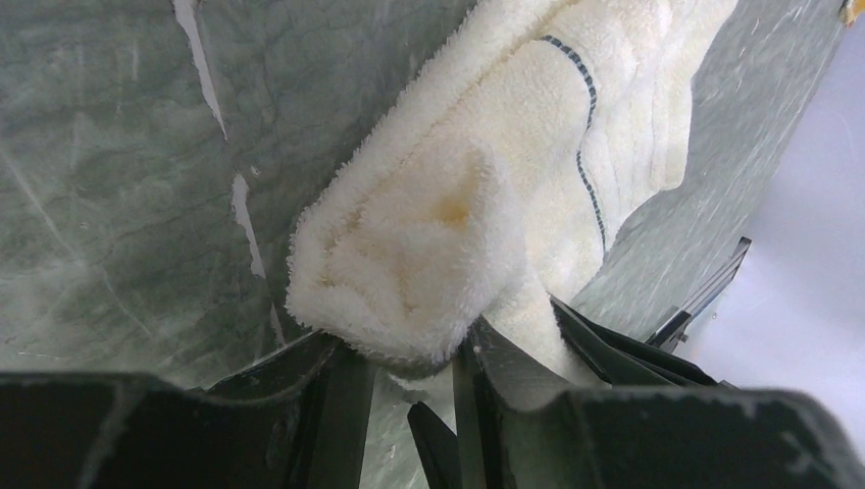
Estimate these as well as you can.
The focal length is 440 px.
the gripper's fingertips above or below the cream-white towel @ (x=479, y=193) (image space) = below
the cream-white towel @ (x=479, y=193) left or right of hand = right
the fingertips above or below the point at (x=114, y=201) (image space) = below
